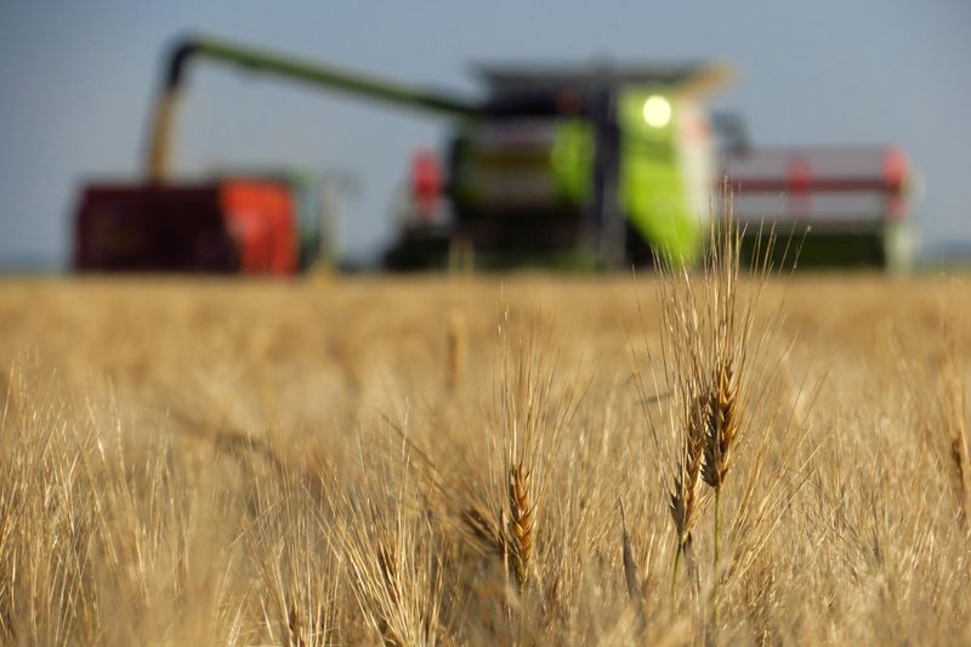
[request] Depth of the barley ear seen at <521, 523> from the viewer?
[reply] 4.2 ft.
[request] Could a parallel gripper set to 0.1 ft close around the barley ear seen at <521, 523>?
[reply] Yep.
